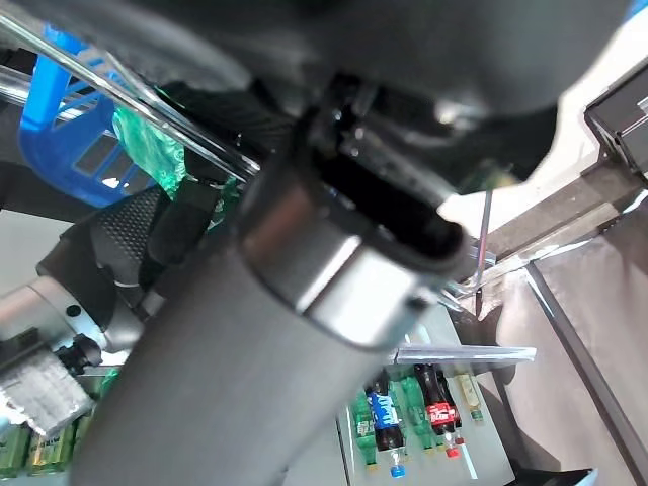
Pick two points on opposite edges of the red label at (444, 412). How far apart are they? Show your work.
True size ≈ 6.6 cm
Endpoints: (430, 418), (454, 409)
Size in pixels = √((454 − 430)² + (418 − 409)²) = 26 px
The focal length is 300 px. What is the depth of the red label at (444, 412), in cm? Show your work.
Distance from the camera = focal length × true size ÷ size in pixels = 300 × 6.6 ÷ 26 = 76.2 cm
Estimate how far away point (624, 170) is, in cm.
109.0
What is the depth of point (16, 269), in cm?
59.6
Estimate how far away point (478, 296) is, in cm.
162.6
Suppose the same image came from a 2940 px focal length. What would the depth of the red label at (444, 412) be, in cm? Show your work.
Distance from the camera = focal length × true size ÷ size in pixels = 2940 × 6.6 ÷ 26 = 746.3 cm
